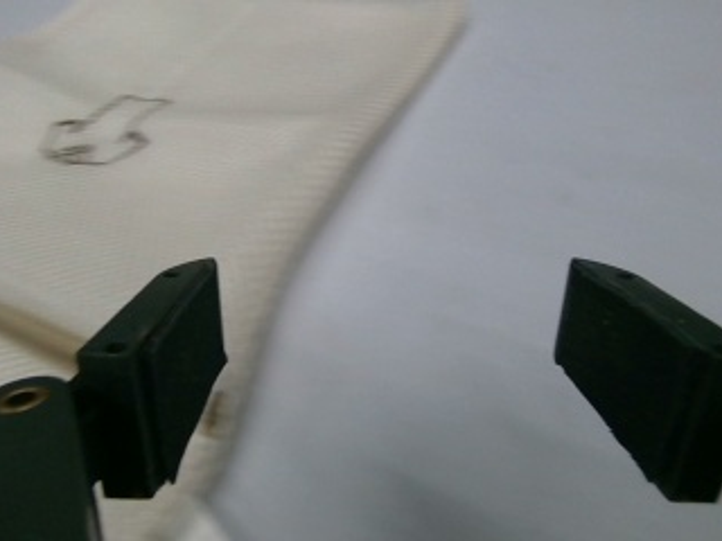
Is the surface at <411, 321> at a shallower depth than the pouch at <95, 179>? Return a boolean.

True

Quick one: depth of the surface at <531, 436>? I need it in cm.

14.3

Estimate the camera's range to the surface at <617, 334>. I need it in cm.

8.4

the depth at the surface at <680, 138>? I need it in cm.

22.8

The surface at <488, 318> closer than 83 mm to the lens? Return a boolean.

False

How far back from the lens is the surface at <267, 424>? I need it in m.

0.148

